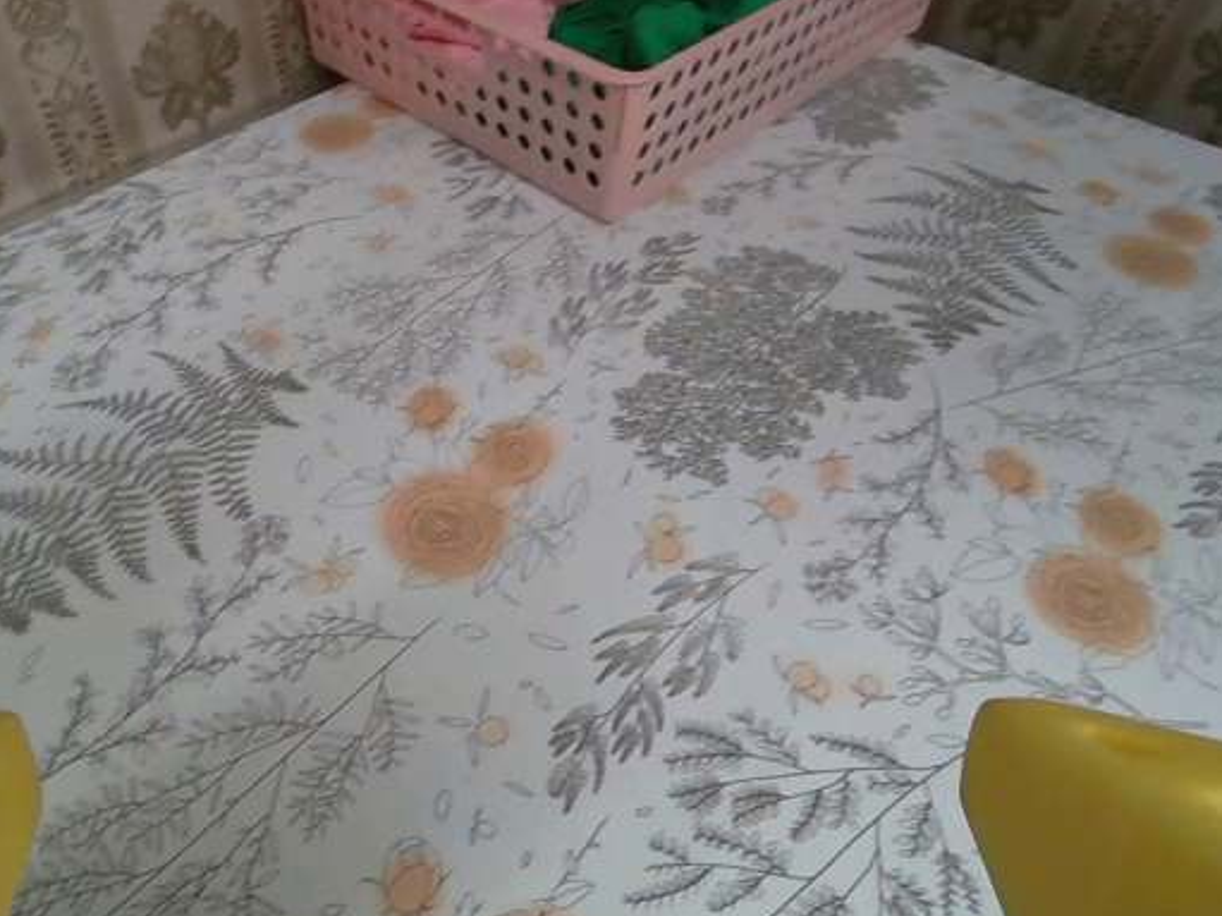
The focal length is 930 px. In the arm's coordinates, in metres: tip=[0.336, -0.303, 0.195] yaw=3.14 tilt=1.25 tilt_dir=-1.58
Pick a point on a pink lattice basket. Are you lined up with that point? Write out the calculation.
Pink lattice basket: pixel (606, 137)
Going straight down, the gripper lands: below the picture
Offset right in the picture ≈ 0.055 m
Offset up in the picture ≈ 0.333 m
Picture right, in the arm's axes = (cos(yaw), sin(yaw)) = (cos(3.14), sin(3.14)) = (-1.000, 0.002)
Picture up, in the arm's axes = (-sin(yaw), cos(yaw)) = (-0.002, -1.000)
Move = offset right × picture right + offset up × picture up = 0.055 × (-1.000, 0.002) + 0.333 × (-0.002, -1.000) = (-0.056, -0.333) m
Goal = tip + move = (0.336, -0.303) + (-0.056, -0.333) = (0.280, -0.636) m
Distance to move = √((-0.056)² + (-0.333)²) = 0.338 m
Lined up (within 0.02 m)? 0.338 ≥ 0.02, so no
